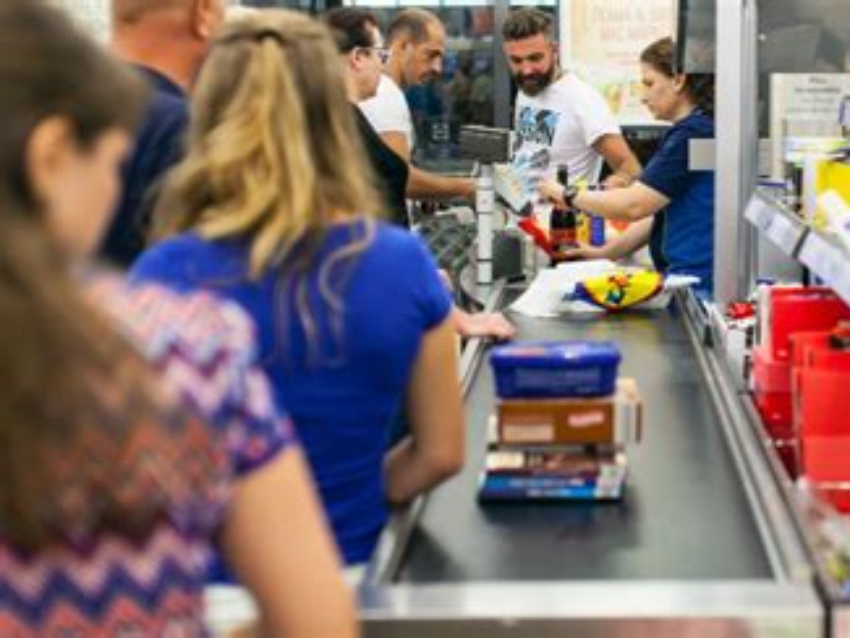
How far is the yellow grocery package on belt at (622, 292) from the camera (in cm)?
448.0
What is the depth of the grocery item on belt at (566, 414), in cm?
251.4
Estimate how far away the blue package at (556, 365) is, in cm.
250.4
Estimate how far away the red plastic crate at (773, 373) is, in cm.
312.1
